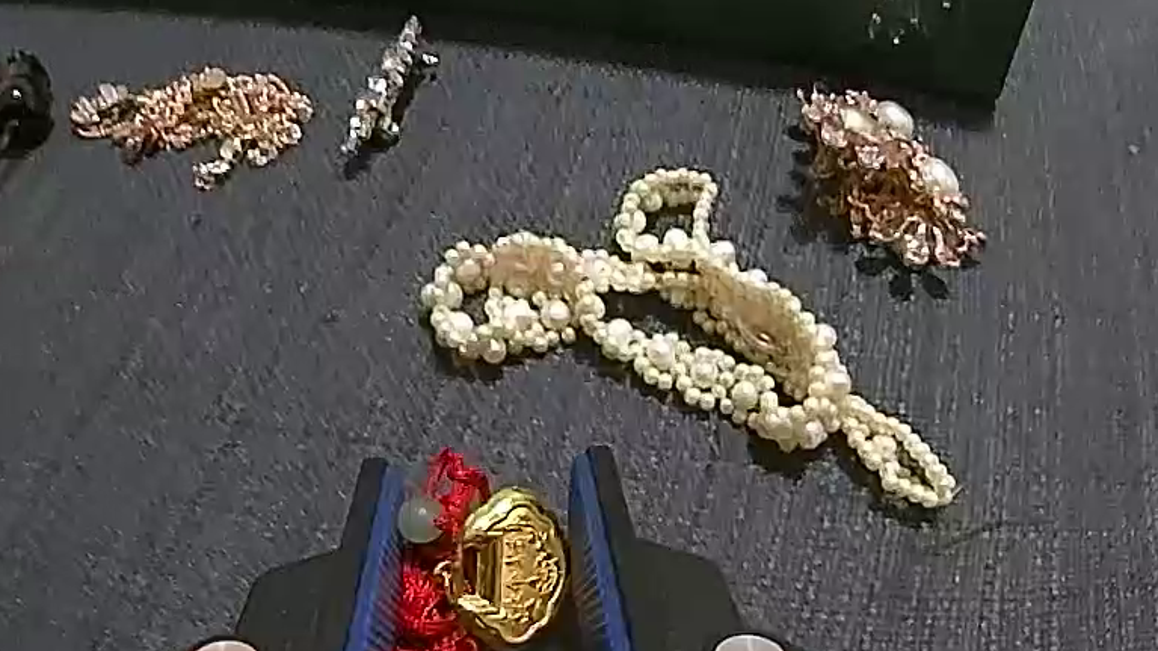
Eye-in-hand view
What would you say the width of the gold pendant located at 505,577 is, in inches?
around 0.7 in
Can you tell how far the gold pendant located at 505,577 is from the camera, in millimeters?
around 117 mm
